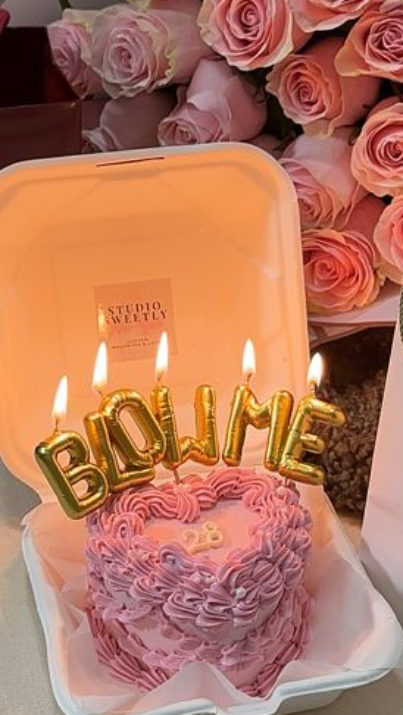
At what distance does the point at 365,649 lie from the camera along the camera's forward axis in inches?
31.9

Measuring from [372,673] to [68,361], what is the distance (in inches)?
13.0

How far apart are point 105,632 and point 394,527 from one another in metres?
0.19

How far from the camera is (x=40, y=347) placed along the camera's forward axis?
97 cm

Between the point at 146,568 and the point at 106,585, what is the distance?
0.03 meters

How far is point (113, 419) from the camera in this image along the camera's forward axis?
33.2 inches

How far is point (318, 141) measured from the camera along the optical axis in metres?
0.96

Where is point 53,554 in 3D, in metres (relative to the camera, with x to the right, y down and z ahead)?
(-0.10, 0.13, 0.91)

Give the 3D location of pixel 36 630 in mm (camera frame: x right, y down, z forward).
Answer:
(-111, 183, 914)

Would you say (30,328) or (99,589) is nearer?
(99,589)

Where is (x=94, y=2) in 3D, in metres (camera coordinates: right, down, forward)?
(-0.09, -0.31, 1.17)

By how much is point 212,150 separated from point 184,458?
23 centimetres

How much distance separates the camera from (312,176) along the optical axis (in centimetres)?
95

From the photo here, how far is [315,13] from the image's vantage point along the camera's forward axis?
0.90 meters

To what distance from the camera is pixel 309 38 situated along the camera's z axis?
0.96 meters

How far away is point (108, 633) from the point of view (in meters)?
0.82

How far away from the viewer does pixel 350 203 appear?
3.14ft

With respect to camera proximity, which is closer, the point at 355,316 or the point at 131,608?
the point at 131,608

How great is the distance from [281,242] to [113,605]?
31 cm

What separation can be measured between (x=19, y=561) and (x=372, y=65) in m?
0.42

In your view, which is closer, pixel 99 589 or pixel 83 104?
pixel 99 589
